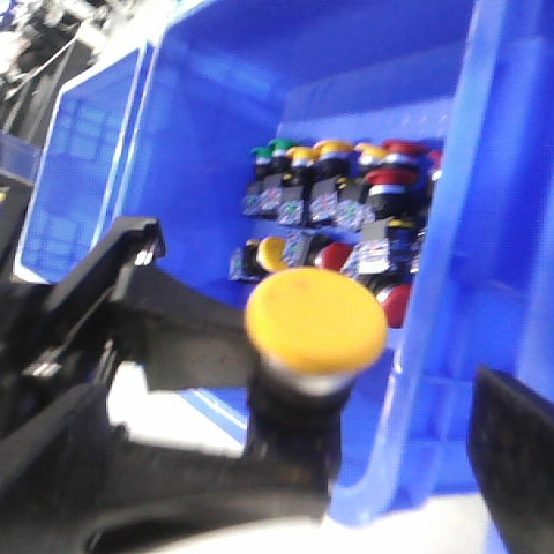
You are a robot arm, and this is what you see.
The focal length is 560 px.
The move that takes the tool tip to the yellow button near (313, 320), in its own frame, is 0.01 m to the right, 0.01 m up and 0.03 m forward.
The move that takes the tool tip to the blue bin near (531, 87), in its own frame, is 0.10 m to the right, 0.06 m up and 0.14 m forward.
